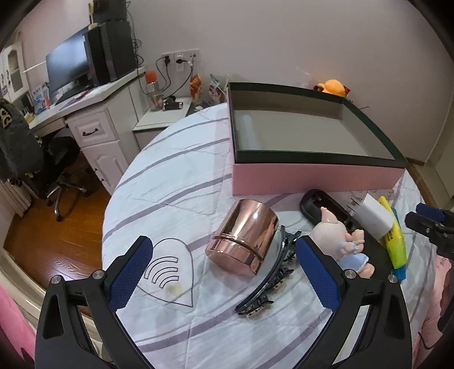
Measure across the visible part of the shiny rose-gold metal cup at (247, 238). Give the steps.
Actual span ≈ 4.2 cm
Endpoints: (220, 225), (268, 249)
Span in pixels = √((268 - 220)² + (249 - 225)²) = 54 px
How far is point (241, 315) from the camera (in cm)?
11.1
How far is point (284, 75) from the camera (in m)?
0.926
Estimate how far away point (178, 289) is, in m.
0.125
